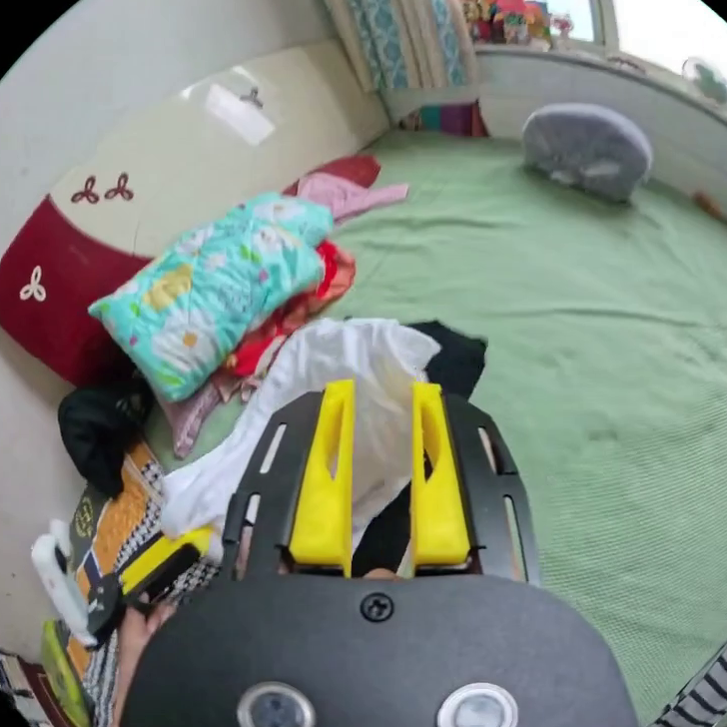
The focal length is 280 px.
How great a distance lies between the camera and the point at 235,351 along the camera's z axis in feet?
1.660

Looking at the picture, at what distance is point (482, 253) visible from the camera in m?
0.528

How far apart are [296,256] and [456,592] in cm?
56.2

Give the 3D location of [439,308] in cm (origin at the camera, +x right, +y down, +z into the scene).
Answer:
(13.5, -10.1, 48.2)

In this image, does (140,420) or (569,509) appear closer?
(569,509)

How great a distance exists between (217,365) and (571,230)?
2.677ft

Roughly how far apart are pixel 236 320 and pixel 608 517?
64.5 cm

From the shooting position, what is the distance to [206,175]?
25.46 inches

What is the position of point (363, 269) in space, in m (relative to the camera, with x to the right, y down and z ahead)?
(-0.001, -0.213, 0.615)

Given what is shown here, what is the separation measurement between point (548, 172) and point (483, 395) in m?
0.793

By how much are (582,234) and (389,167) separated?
700 mm

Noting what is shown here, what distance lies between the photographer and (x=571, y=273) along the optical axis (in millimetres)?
438

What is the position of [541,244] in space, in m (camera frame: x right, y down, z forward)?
(0.377, -0.270, 0.501)

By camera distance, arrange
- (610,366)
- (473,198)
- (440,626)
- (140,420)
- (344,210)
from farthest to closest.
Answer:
(344,210) > (473,198) > (140,420) > (610,366) > (440,626)

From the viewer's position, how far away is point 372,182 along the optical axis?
33.00 inches

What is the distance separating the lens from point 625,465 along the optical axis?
249 mm

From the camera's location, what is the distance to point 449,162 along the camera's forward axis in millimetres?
816

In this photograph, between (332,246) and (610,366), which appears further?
(332,246)

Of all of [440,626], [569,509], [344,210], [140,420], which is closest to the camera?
[440,626]

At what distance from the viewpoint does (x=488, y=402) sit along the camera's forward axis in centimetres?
36.1

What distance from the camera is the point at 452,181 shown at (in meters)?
0.735

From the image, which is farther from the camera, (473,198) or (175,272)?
(473,198)

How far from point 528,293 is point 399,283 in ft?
0.820
